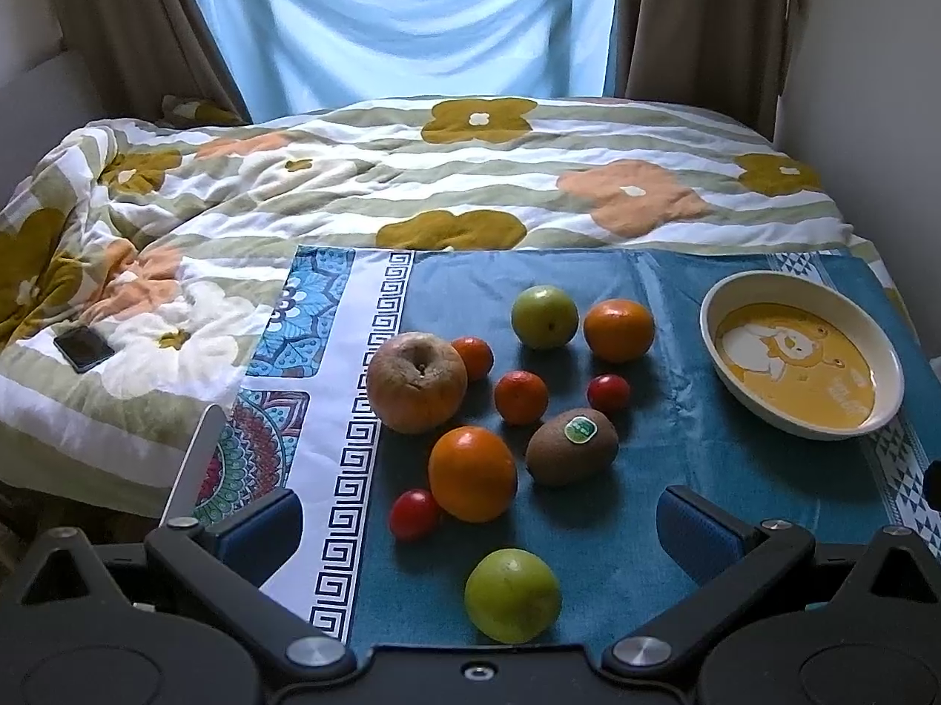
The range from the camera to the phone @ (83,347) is 76.1 cm.
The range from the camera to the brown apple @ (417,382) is 36.4 cm.
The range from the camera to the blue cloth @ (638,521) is 34.7 cm.
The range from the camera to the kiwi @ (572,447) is 35.1 cm.
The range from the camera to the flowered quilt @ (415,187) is 105.8 cm.
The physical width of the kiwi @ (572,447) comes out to 6.4 cm.
